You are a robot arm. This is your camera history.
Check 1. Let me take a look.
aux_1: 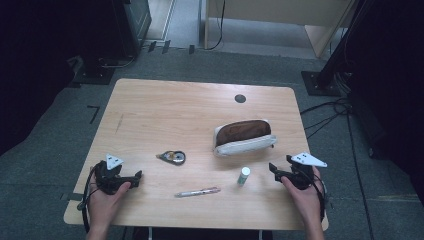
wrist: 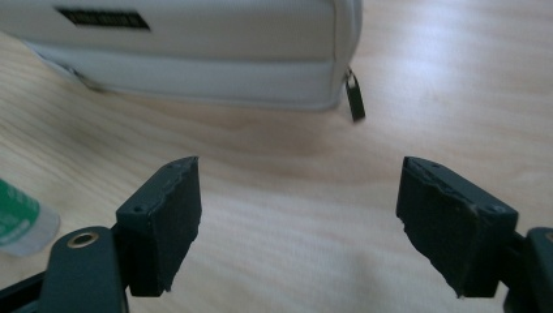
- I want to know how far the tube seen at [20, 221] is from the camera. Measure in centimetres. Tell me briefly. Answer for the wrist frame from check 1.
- About 13.0 centimeters.
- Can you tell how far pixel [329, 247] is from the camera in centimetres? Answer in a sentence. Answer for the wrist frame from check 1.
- I'd estimate 13.6 centimeters.
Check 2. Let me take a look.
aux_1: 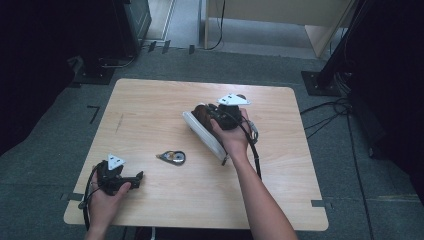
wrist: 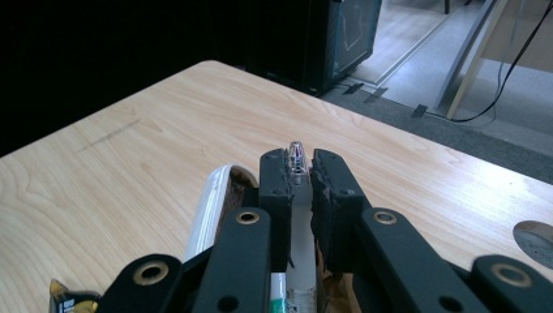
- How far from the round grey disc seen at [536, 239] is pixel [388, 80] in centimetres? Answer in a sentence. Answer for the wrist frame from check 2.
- It comes to 159.1 centimeters.
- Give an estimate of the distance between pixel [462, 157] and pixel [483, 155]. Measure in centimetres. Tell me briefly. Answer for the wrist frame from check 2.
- Just about 108.3 centimeters.
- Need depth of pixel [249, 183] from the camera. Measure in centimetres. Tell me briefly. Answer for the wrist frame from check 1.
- Depth: 16.0 centimeters.
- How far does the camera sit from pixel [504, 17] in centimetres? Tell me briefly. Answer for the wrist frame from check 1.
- About 24.1 centimeters from the camera.
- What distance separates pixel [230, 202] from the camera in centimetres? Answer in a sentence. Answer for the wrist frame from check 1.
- It's 15.3 centimeters away.
